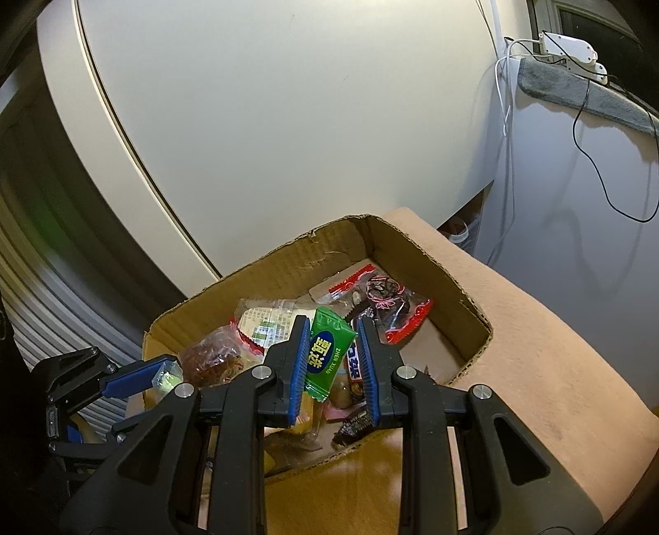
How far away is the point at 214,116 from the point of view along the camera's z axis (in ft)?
0.549

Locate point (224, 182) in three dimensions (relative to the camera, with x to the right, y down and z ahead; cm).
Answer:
(-9.5, -6.9, 20.4)

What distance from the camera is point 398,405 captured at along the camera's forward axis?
0.067 meters

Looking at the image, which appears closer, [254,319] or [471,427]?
[471,427]

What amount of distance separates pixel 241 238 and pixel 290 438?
189 millimetres

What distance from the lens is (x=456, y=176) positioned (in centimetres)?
42.0

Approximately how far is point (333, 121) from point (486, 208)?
575mm

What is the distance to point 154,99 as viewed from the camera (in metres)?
0.128

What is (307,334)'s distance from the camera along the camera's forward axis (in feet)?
0.350

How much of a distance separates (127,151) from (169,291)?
0.283 m

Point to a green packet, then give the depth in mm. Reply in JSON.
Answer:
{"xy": [327, 356], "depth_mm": 114}

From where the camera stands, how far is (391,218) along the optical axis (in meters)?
0.321

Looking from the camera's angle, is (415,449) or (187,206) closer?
(415,449)

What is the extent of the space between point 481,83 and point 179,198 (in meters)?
0.508

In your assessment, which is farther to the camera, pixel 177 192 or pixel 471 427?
pixel 177 192

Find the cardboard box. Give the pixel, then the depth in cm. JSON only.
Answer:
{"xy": [288, 263], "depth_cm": 24.0}

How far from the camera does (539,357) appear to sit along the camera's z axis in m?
0.151

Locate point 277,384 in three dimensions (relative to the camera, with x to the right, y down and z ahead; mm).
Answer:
(-18, 41, 75)

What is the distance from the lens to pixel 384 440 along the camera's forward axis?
0.153 metres
